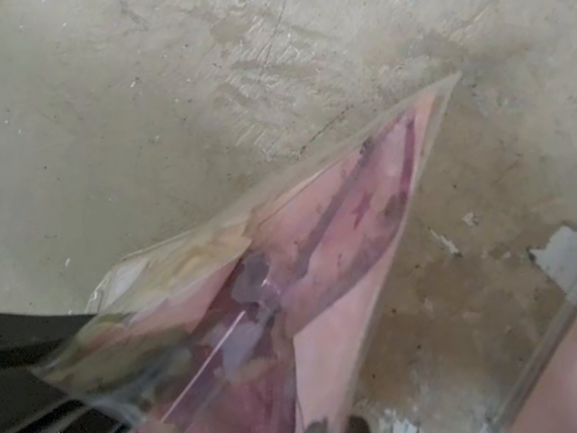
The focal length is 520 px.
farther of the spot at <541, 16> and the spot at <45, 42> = the spot at <45, 42>
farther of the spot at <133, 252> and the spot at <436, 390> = the spot at <133, 252>
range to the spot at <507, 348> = 13.4 centimetres
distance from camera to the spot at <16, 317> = 12.6 centimetres
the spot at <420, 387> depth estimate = 14.5 centimetres
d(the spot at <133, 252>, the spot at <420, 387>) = 12.3 centimetres
